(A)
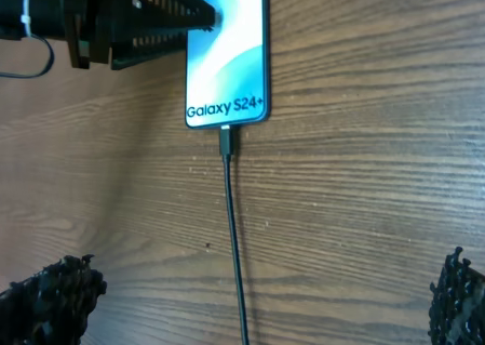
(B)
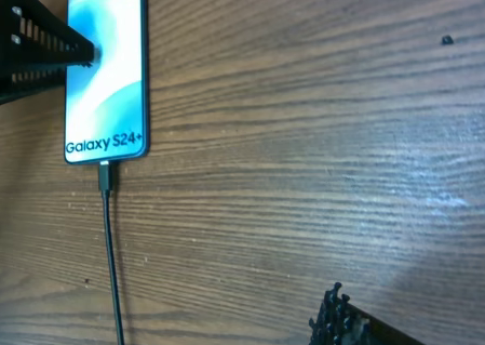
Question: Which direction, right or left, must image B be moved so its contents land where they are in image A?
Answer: Right.

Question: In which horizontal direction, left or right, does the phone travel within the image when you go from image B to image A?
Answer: Right.

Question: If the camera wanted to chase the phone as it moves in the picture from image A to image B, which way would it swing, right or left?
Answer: Left.

